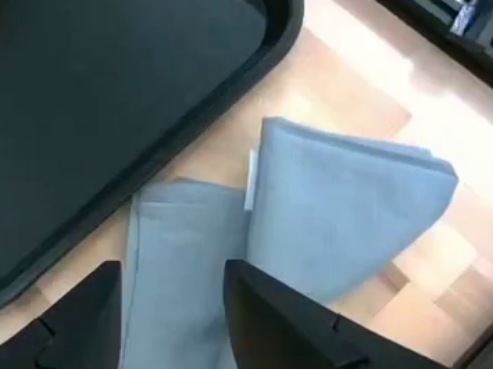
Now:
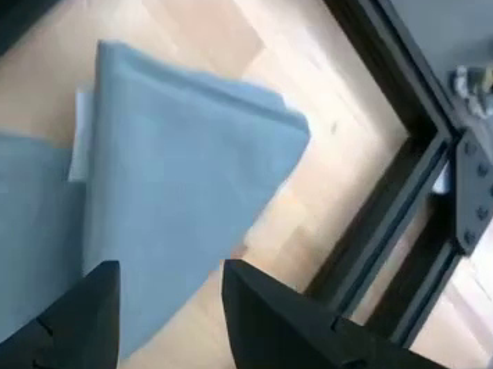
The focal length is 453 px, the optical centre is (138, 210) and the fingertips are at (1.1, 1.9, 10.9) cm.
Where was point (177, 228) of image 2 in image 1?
[323, 243]
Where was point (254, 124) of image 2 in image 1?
[395, 168]
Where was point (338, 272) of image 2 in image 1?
out of view
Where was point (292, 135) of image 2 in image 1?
[437, 177]
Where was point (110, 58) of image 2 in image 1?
[269, 126]
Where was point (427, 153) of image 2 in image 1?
out of view
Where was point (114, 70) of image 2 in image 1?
[271, 133]
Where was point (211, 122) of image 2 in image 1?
[352, 166]
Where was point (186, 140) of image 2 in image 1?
[329, 178]
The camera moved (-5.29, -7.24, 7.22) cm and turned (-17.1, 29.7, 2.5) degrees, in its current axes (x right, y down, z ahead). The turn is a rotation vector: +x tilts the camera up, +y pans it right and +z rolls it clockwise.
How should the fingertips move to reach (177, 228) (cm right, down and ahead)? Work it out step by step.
Same point in image 1: (323, 243)
Lens distortion: small
Without the rotation = (323, 243) rotated by (17.1, -29.7, -2.5) degrees = (76, 103)
Parallax in y = 103 - 228 = -125 px
Pixels from centre = 103 - 210 = -107 px
Depth = (focal length * move down - pixels from centre * move ahead) / parallax = (453 * (-7.24) - (-107) * 7.22) / (-125) = (-3279.72 - (-772.54)) / (-125) = -2507.18 / (-125) = 20.1 cm
Right of the camera = (x - centre x) * depth / focal length = (177 - 138) * 20.1 / 453 = 1.7 cm
Down from the camera = (y - centre y) * depth / focal length = (228 - 210) * 20.1 / 453 = 0.8 cm
Offset = (right, down, depth) - fingertips = (1.7, 0.8, 20.1) - (1.1, 1.9, 10.9) = (0.6, -1.1, 9.2) cm
If I closed now, would that point be between the fingertips? no
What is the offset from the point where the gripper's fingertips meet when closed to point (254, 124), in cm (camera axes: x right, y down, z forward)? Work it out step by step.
Same point in image 1: (395, 168)
Lens distortion: small
Without the rotation = (395, 168) rotated by (17.1, -29.7, -2.5) degrees = (139, 31)
Parallax in x = 139 - 254 = -115 px
Pixels from centre = 139 - 138 = 1 px
Depth = (focal length * move right - pixels from centre * move ahead) / parallax = (453 * (-5.29) - 1 * 7.22) / (-115) = (-2396.37 - 7.22) / (-115) = -2403.59 / (-115) = 20.9 cm
Right of the camera = (x - centre x) * depth / focal length = (254 - 138) * 20.9 / 453 = 5.4 cm
Down from the camera = (y - centre y) * depth / focal length = (124 - 210) * 20.9 / 453 = -4.0 cm
Offset = (right, down, depth) - fingertips = (5.4, -4.0, 20.9) - (1.1, 1.9, 10.9) = (4.3, -5.9, 10.0) cm
If I closed now, would that point be between the fingertips? no
